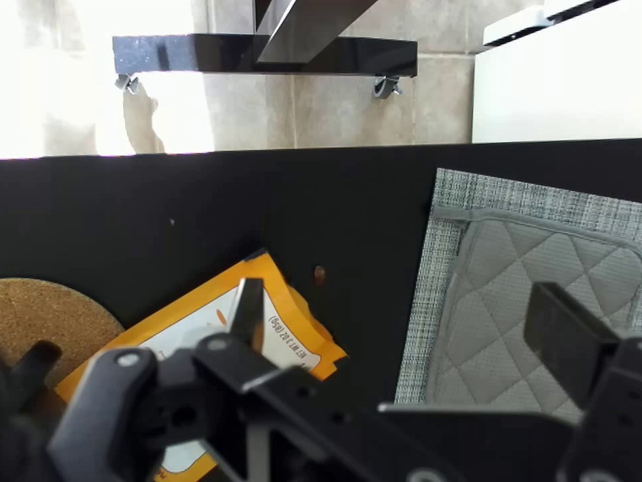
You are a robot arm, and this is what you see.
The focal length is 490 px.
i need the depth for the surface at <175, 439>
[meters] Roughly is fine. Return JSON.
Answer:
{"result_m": 0.11}
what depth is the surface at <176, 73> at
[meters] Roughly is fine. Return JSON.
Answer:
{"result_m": 1.24}
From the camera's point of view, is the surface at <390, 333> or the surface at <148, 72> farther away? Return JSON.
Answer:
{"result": "surface at <148, 72>"}
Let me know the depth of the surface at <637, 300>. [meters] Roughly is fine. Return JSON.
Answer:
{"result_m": 0.49}
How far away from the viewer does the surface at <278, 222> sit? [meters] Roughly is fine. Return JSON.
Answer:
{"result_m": 0.40}
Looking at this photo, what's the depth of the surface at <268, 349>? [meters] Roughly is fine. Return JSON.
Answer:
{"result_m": 0.39}
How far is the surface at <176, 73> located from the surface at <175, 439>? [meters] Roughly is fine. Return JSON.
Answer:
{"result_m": 1.27}
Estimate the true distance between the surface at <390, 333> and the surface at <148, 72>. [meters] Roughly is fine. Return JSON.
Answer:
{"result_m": 1.05}
